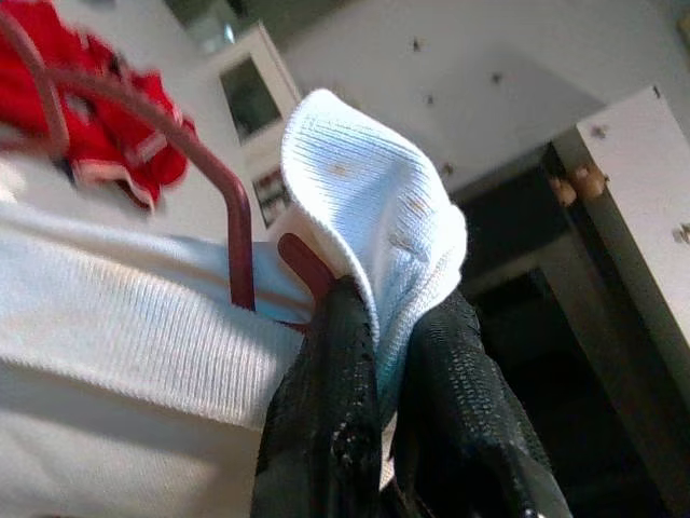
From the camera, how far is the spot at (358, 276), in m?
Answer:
0.080 m.
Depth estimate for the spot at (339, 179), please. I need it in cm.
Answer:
9.6 cm.
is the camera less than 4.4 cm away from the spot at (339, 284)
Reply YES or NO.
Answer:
NO.
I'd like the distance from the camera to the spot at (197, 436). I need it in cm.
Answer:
8.7 cm.
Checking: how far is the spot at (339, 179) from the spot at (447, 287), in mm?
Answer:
36 mm.
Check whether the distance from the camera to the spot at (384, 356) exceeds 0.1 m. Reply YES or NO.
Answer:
NO.
